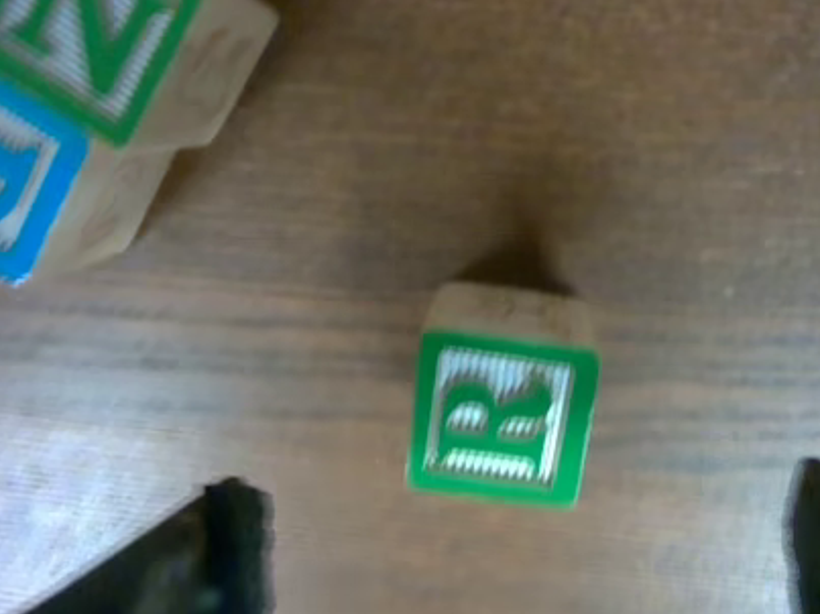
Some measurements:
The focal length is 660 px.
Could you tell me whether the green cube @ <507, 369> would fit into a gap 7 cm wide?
yes
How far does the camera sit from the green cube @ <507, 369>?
11 cm
